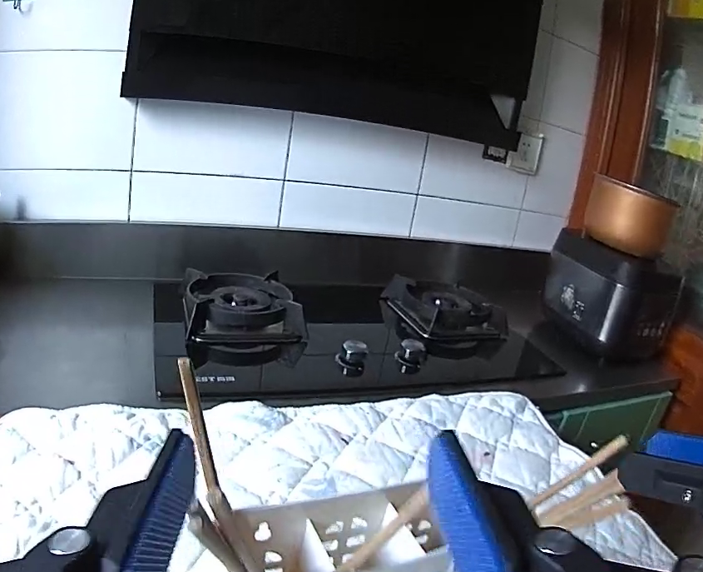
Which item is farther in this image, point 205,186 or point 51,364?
point 205,186

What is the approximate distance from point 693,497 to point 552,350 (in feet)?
3.00

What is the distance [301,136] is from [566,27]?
2.642 ft

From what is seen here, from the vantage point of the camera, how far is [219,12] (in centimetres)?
83.3

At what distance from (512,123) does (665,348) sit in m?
0.67

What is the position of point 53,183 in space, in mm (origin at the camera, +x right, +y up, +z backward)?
(-604, 218, -910)

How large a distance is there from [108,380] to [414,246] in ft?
2.60

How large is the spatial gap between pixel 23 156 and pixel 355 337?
2.499 feet

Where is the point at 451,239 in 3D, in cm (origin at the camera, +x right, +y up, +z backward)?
(25.5, 12.0, -129.4)

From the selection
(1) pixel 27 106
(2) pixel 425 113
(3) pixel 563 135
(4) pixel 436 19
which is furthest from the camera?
(3) pixel 563 135

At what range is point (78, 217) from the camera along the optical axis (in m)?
0.95

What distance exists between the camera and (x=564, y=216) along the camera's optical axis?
1400 millimetres

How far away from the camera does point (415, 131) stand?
1152 millimetres

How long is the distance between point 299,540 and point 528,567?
0.26 m

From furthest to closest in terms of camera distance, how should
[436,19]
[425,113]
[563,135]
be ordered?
[563,135]
[425,113]
[436,19]

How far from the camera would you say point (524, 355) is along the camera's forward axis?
982 millimetres

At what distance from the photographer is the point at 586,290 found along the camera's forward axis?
103.3cm

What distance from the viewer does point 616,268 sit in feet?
3.18

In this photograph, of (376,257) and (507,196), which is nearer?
(376,257)

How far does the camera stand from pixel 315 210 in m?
1.14

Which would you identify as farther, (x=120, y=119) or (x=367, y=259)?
(x=367, y=259)

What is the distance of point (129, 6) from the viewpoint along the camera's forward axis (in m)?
0.84

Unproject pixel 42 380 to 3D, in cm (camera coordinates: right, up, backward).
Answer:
(-43.2, -12.9, -61.7)
